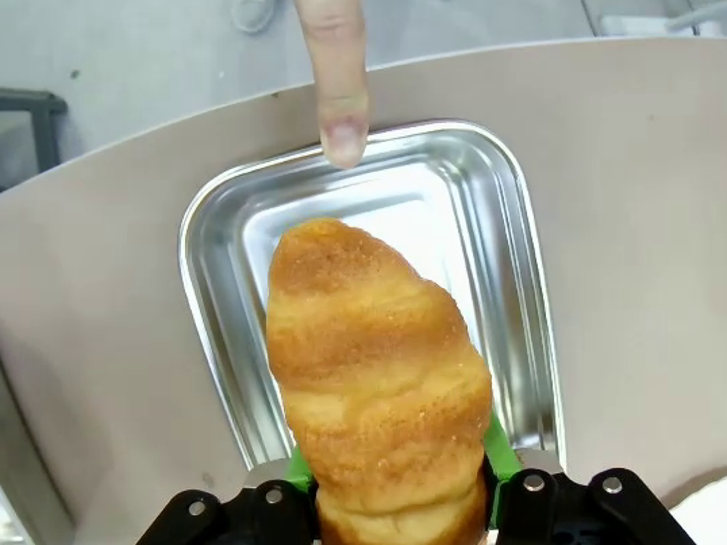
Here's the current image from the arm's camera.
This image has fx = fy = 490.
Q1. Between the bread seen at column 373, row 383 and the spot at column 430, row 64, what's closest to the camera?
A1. bread seen at column 373, row 383

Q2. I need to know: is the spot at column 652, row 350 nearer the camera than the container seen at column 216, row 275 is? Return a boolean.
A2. false

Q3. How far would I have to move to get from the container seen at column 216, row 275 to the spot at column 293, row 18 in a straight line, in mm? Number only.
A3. 1064

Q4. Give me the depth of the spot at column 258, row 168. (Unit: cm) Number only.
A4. 16.1

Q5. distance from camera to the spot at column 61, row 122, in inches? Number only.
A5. 40.7

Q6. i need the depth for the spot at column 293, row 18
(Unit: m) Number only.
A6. 1.054

